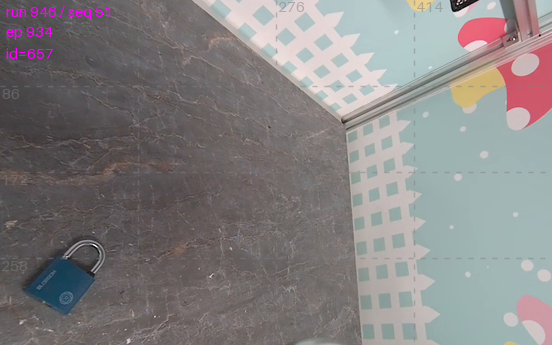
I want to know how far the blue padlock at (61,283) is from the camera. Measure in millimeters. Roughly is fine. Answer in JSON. {"estimate_mm": 292}
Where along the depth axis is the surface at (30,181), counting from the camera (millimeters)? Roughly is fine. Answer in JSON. {"estimate_mm": 314}
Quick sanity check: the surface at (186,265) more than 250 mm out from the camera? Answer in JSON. {"estimate": true}
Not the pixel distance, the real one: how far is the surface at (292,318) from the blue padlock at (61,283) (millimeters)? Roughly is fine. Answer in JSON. {"estimate_mm": 321}
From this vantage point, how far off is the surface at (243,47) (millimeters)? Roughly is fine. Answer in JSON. {"estimate_mm": 594}
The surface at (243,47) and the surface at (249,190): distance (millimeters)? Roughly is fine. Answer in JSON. {"estimate_mm": 258}
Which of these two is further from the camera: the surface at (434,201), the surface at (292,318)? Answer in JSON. {"estimate": "surface at (434,201)"}
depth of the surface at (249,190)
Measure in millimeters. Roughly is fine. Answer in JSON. {"estimate_mm": 503}
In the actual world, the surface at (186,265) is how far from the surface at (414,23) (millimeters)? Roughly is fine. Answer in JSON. {"estimate_mm": 584}
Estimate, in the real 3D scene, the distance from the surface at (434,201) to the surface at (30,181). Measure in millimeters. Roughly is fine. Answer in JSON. {"estimate_mm": 656}
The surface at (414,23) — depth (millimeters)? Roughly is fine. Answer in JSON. {"estimate_mm": 598}
